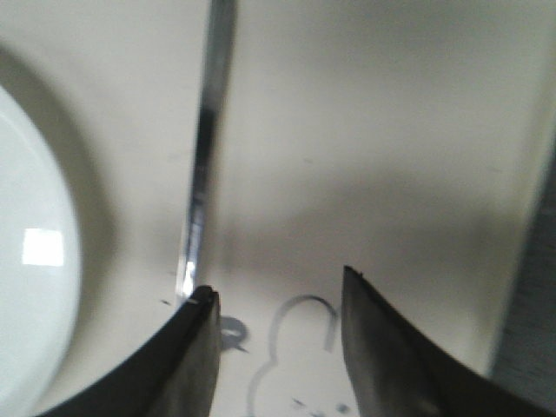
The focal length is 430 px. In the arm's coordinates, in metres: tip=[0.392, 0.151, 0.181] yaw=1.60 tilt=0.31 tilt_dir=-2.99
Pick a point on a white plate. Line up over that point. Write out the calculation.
White plate: pixel (39, 242)
Going straight down, the gripper lands at: (290, 269)
Gap right in the picture ≈ -0.099 m
Gap up in the picture ≈ 0.015 m
Picture right, in the arm's axes = (cos(yaw), sin(yaw)) = (cos(1.60), sin(1.60)) = (-0.029, 1.000)
Picture up, in the arm's axes = (-sin(yaw), cos(yaw)) = (-1.000, -0.029)
Move = gap right · picture right + gap up · picture up = -0.099 · (-0.029, 1.000) + 0.015 · (-1.000, -0.029) = (-0.012, -0.099) m
Target = tip + move = (0.392, 0.151) + (-0.012, -0.099) = (0.380, 0.052) m
Distance to move = √((-0.012)² + (-0.099)²) = 0.100 m
Lined up before moving (within 0.02 m)? 0.100 ≥ 0.02, so no
